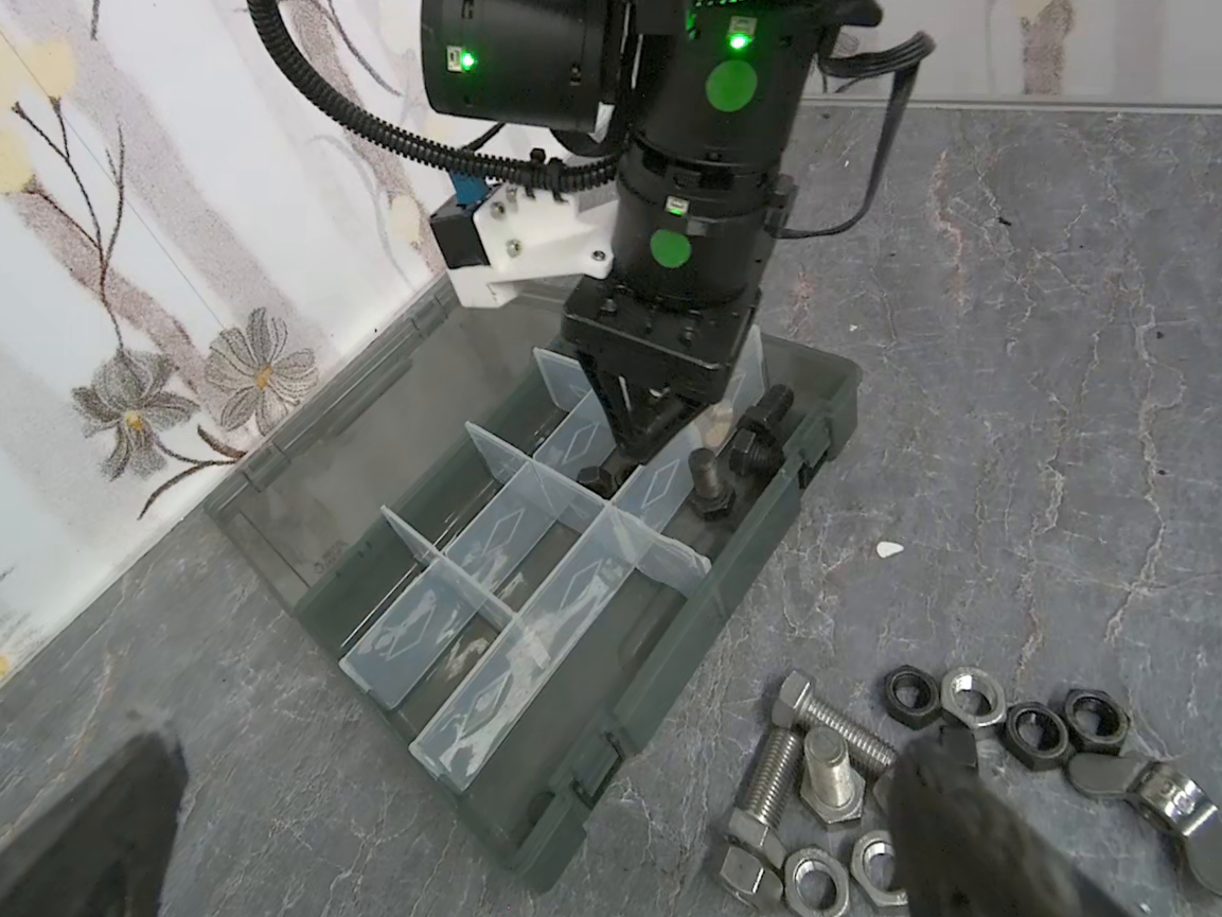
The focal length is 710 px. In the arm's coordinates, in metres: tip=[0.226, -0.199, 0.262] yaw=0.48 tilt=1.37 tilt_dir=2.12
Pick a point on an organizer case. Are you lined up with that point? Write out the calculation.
Organizer case: pixel (695, 630)
Spot straight below the gripper: below the picture
Error right in the picture ≈ 0.008 m
Error up in the picture ≈ 0.146 m
Picture right, in the arm's axes = (cos(yaw), sin(yaw)) = (cos(0.48), sin(0.48)) = (0.887, 0.462)
Picture up, in the arm's axes = (-sin(yaw), cos(yaw)) = (-0.462, 0.887)
Move = error right × picture right + error up × picture up = 0.008 × (0.887, 0.462) + 0.146 × (-0.462, 0.887) = (-0.060, 0.133) m
New position = tip + move = (0.226, -0.199) + (-0.060, 0.133) = (0.166, -0.066) m
Distance to move = √((-0.060)² + 0.133²) = 0.146 m
Lined up (within 0.02 m)? 0.146 ≥ 0.02, so no
